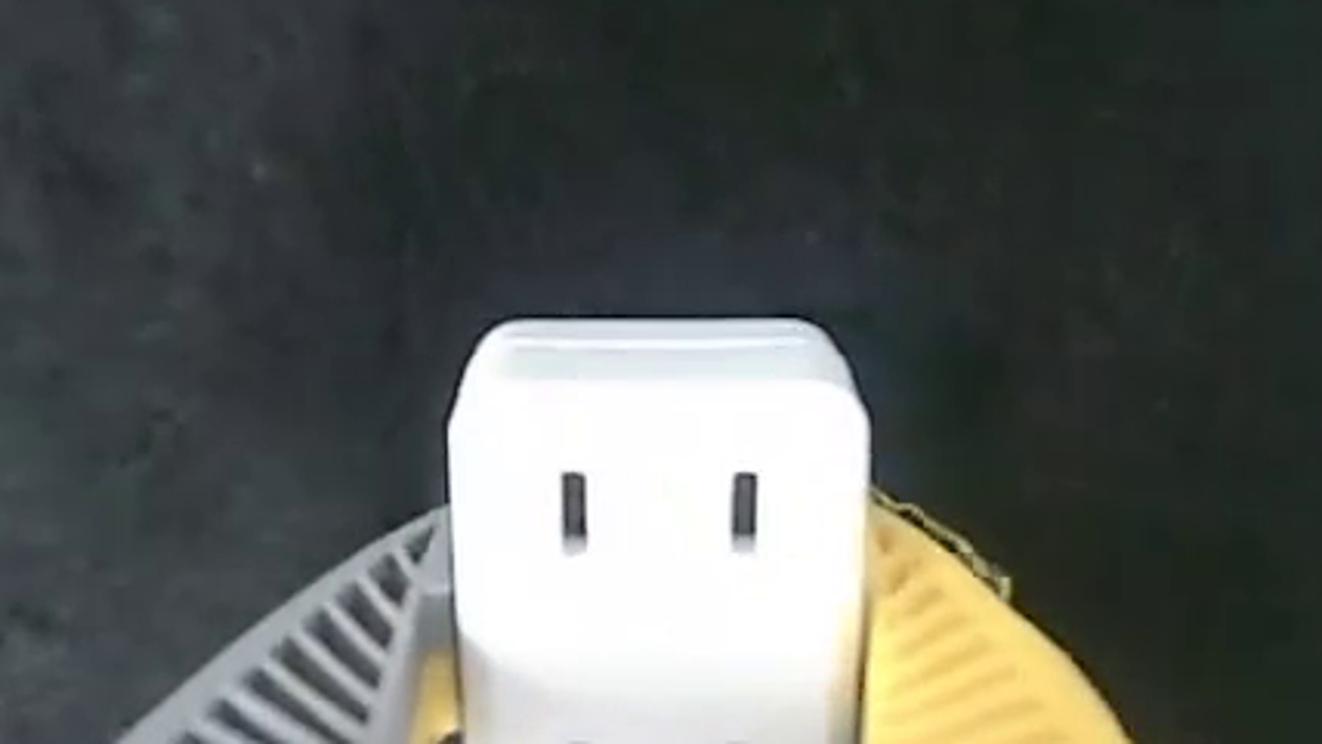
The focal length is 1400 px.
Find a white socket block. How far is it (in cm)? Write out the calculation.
Position in the image: (659, 480)
Endpoints: (461, 659), (860, 659)
Apparent size = 860 − 461 = 399 px
Physical size ≈ 3.1 cm
Depth = focal length × physical size / apparent size = 1400 × 3.1 / 399 = 10.9 cm
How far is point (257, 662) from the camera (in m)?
0.102
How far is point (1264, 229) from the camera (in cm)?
12.0
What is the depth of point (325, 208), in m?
0.120
